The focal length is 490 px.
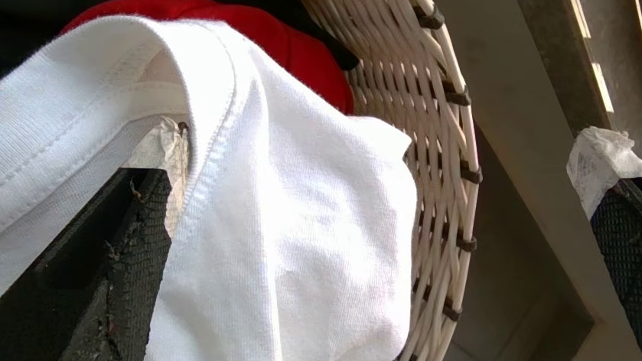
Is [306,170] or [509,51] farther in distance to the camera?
[509,51]

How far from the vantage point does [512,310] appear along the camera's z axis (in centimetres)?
95.4

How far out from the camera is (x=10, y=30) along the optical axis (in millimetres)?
154

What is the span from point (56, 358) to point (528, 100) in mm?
518

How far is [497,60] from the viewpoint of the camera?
479mm

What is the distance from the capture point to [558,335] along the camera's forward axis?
1.12 meters

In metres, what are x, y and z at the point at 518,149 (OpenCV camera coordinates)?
(0.252, -0.040, 0.623)

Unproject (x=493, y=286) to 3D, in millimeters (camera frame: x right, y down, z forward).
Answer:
(303, 187, 869)

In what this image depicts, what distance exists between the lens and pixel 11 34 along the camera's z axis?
0.15m

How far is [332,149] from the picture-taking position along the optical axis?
0.15m

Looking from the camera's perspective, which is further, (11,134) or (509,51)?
(509,51)

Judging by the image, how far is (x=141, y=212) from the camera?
0.09m

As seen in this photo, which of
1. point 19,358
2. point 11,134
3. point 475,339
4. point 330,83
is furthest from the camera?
point 475,339

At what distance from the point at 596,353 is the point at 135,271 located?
1.23 meters

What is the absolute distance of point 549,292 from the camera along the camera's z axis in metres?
1.01

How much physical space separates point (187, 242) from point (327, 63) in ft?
0.40

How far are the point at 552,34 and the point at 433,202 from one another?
22.9 centimetres

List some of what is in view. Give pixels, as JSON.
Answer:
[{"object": "woven basket wall", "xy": [402, 82]}]
